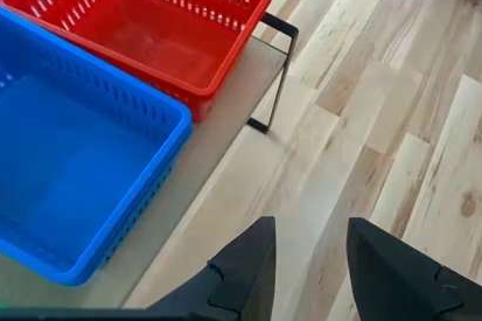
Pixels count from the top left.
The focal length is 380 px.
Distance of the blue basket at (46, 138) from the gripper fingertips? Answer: 230 mm
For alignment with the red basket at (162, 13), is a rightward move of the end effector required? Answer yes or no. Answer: no
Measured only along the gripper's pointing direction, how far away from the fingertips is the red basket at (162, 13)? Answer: 253 mm
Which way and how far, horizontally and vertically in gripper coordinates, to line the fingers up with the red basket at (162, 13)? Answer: 115 mm left, then 72 mm up
